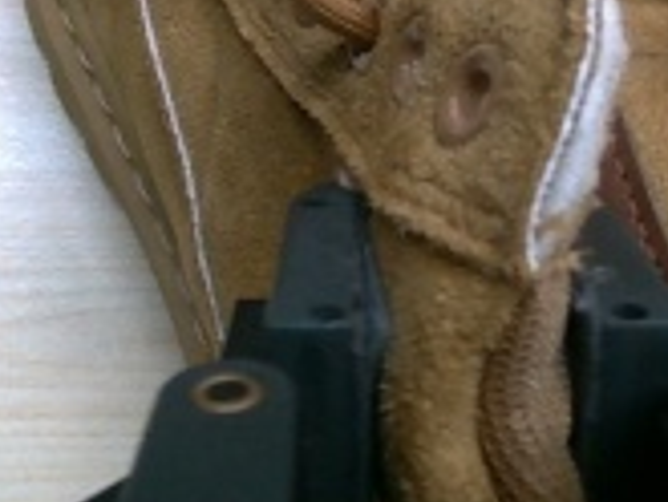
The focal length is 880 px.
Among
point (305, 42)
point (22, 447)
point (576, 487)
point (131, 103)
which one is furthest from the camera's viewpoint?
point (22, 447)

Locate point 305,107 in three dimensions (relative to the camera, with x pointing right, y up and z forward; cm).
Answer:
(-0.4, 2.0, 11.9)

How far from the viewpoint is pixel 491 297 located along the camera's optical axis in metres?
0.09

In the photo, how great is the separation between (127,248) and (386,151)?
0.381 feet

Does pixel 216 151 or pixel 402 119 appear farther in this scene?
pixel 216 151

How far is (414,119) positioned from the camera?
0.10 meters

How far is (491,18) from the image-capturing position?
0.296ft

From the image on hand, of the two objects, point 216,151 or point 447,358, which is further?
point 216,151

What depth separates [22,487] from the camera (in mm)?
188

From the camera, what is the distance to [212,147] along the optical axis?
0.460 feet

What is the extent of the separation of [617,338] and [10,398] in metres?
0.15

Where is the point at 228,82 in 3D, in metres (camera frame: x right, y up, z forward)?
(-0.017, 0.027, 0.139)

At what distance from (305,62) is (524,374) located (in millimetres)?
62

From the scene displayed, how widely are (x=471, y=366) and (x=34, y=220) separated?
140 millimetres

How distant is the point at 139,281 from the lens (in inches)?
7.92

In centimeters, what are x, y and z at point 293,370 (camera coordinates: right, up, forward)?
(-0.3, -1.0, 7.8)

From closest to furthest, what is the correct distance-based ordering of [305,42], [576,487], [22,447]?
1. [576,487]
2. [305,42]
3. [22,447]

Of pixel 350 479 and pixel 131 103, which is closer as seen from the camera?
pixel 350 479

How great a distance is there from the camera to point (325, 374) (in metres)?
0.08

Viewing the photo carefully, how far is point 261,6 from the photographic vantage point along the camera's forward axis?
13.5 cm

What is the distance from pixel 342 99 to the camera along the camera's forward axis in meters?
0.12

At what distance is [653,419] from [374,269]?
31 millimetres
